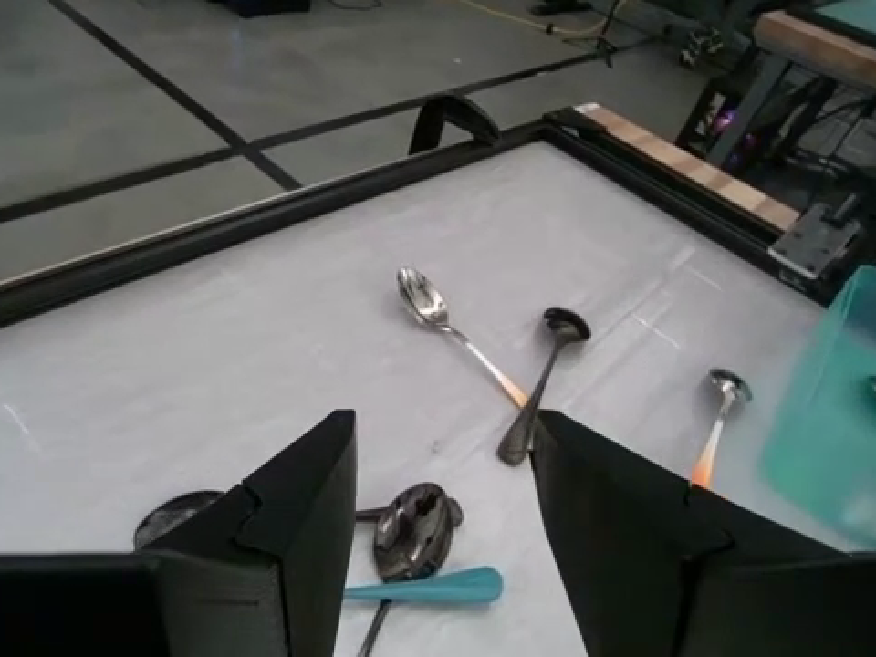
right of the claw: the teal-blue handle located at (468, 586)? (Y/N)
Y.
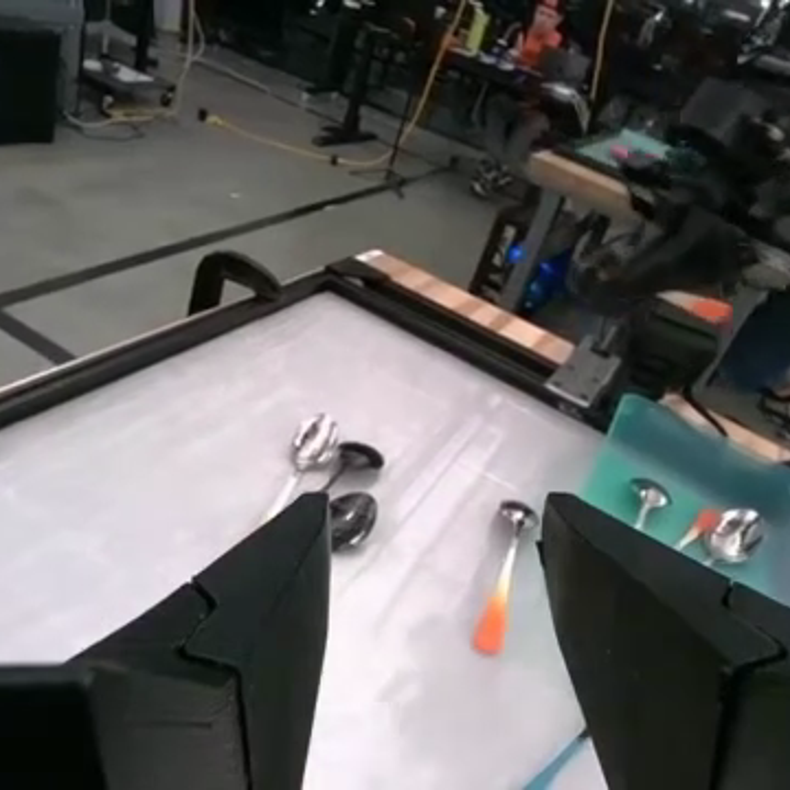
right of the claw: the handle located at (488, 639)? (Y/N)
Y.
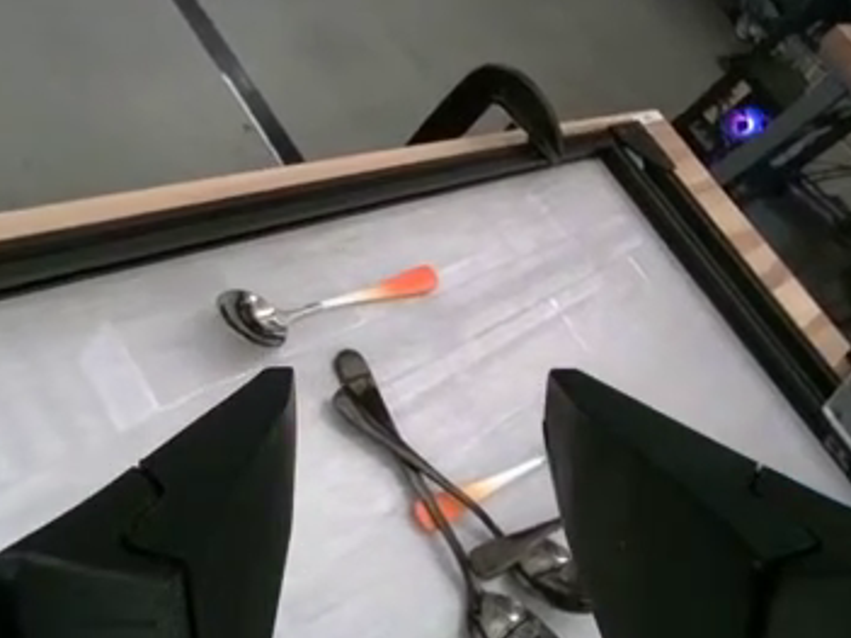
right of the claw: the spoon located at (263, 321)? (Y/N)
N.
